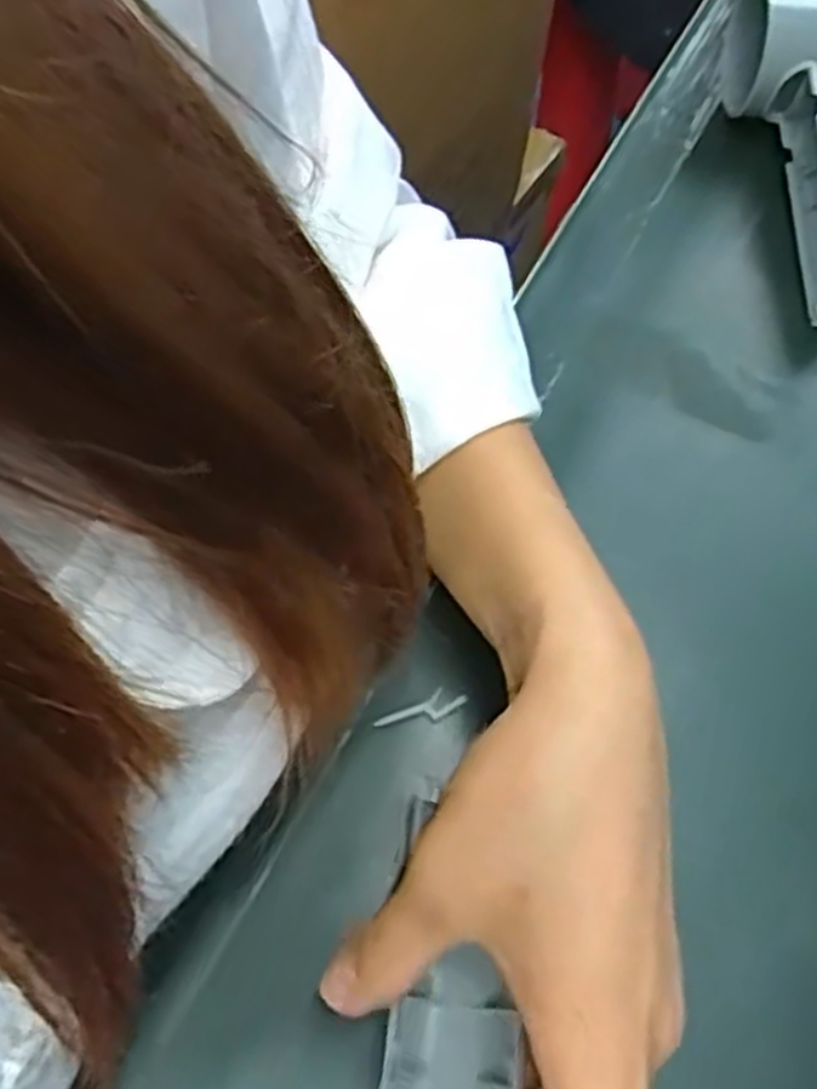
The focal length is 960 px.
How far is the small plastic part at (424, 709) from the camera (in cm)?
30.2
